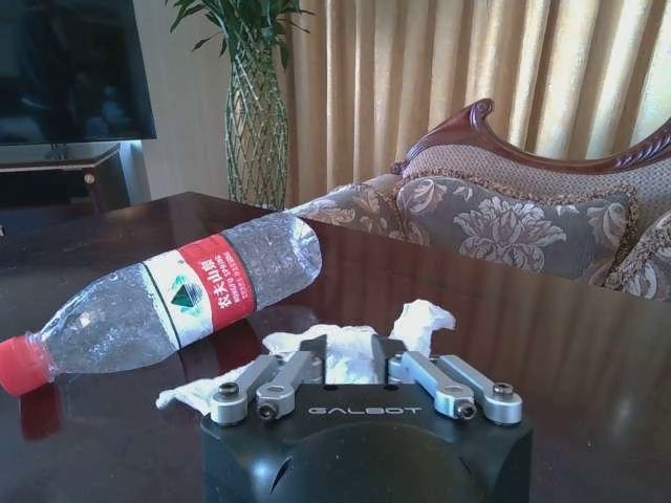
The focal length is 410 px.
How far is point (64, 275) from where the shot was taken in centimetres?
39.2

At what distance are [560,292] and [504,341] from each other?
10.0 centimetres

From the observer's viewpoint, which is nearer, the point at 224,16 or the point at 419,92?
the point at 224,16

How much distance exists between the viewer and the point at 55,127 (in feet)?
6.404

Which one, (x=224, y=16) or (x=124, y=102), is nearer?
(x=224, y=16)

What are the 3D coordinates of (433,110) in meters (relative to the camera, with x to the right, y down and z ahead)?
(0.530, -0.740, 2.104)

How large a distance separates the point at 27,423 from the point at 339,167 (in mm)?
2386

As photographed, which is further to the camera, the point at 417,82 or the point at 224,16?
the point at 417,82

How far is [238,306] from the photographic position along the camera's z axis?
10.89 inches

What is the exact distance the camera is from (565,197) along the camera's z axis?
1.218m

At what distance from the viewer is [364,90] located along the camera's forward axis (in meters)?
2.252

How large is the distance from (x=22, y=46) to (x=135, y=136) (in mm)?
556

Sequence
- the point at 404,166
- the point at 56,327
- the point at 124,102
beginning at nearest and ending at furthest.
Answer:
the point at 56,327 → the point at 404,166 → the point at 124,102

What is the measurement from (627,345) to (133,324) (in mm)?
321

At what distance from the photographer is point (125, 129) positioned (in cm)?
204.3

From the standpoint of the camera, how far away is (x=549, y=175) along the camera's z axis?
1.345m

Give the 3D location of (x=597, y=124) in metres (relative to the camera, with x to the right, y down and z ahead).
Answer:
(1.118, -0.546, 1.705)

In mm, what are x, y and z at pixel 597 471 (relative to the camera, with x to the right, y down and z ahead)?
(121, 99, 185)

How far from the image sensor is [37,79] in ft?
6.056

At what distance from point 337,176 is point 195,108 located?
3.254ft

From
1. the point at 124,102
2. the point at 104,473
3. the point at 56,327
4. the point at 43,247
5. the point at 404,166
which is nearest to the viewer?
the point at 104,473

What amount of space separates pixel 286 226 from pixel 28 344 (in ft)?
0.577

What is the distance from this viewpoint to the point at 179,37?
237.2cm
